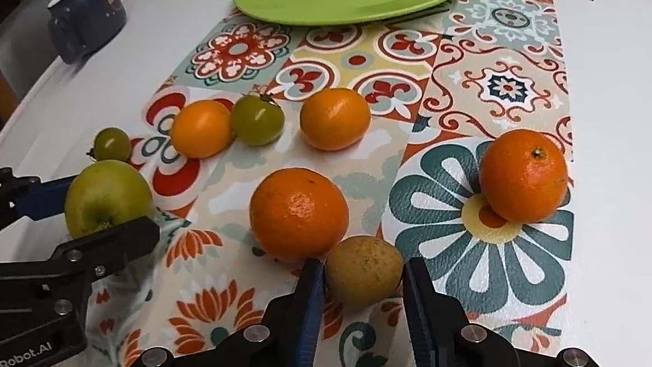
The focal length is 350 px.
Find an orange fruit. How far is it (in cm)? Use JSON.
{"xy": [297, 210], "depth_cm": 12.4}
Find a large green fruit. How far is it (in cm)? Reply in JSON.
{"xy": [107, 195], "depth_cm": 12.5}
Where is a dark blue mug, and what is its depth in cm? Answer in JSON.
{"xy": [88, 14], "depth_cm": 25.8}
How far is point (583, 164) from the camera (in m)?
0.161
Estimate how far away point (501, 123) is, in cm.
18.1
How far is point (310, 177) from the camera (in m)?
0.134
